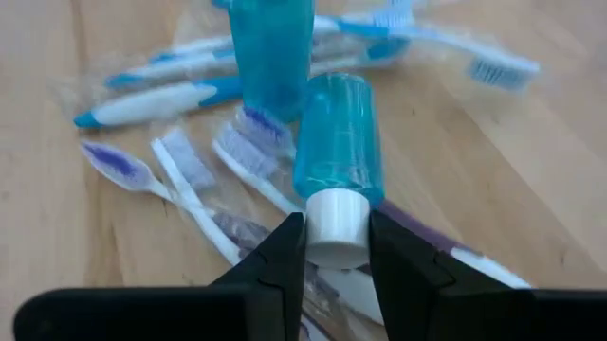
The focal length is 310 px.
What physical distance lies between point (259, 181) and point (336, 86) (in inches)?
2.12

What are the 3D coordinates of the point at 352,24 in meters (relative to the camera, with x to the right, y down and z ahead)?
(0.026, -0.081, 0.168)

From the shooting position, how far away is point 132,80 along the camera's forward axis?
0.165 m

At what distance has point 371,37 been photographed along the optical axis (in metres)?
0.165

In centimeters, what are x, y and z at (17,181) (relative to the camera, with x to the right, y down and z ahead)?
(-13.3, 0.4, 14.1)

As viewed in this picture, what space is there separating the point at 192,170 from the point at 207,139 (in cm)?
2.6

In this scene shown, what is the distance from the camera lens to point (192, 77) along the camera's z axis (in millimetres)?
170

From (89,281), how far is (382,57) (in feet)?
0.583

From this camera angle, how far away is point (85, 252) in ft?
0.417

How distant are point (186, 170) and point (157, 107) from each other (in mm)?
46

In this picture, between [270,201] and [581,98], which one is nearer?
[270,201]

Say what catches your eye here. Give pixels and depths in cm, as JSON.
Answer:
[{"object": "white cap", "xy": [338, 228], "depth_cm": 9.5}]

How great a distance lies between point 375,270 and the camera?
0.091m

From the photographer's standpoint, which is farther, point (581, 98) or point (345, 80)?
point (581, 98)

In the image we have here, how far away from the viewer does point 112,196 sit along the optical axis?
5.47 inches

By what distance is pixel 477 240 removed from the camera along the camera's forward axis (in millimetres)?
136

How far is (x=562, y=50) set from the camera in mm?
196

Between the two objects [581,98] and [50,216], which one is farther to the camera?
[581,98]
